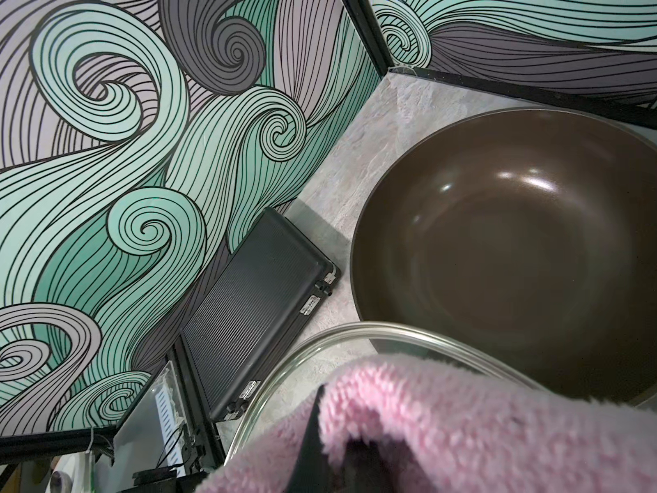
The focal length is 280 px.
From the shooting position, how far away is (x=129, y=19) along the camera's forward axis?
37.6cm

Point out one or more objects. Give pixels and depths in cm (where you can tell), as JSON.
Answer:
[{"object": "bowl", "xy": [530, 256], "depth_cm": 31.9}, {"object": "cloth", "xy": [486, 427]}]

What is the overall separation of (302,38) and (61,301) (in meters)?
0.61

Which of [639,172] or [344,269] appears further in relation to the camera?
[344,269]

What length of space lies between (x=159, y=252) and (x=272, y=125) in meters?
0.32

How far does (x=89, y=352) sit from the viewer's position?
0.56 meters

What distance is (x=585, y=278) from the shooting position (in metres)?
0.28

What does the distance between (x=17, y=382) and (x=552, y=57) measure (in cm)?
98.6

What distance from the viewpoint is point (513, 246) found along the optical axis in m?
0.33

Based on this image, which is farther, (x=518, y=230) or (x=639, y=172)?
(x=518, y=230)

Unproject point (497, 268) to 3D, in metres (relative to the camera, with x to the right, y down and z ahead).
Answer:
(0.208, 0.024, 0.335)

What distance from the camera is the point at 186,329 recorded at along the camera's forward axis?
1.776ft

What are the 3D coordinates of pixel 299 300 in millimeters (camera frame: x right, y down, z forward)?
(-43, 76, 420)

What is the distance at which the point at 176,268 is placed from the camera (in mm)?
576

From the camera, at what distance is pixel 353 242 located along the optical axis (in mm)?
367

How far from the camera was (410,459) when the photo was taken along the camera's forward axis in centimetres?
6.2

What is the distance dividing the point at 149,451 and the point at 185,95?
2.122ft

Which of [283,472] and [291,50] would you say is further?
[291,50]
